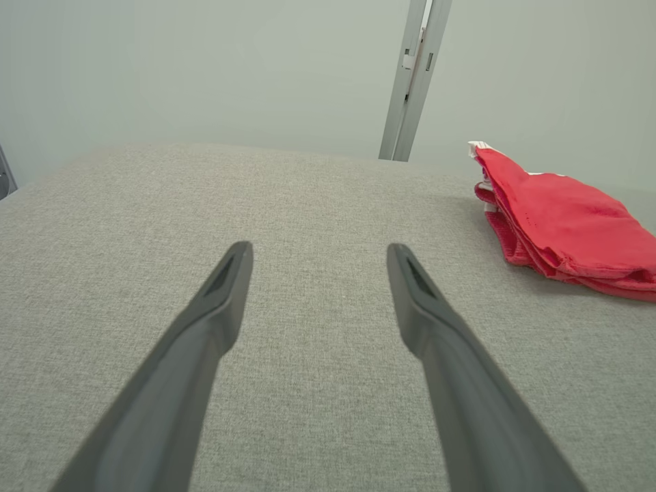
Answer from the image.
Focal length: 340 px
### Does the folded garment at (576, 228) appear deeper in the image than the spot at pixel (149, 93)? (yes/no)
no

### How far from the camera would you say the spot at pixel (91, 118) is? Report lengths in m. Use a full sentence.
From the lens, the spot at pixel (91, 118) is about 0.755 metres away.

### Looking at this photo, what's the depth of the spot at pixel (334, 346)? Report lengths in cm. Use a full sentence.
The spot at pixel (334, 346) is at a depth of 22.4 centimetres.

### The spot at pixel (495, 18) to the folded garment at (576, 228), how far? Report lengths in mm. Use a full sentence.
distance from the spot at pixel (495, 18) to the folded garment at (576, 228) is roughly 594 millimetres

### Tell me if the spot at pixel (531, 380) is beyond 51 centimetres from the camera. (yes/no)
no

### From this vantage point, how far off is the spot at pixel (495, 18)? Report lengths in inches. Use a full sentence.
The camera sees the spot at pixel (495, 18) at a depth of 26.2 inches.

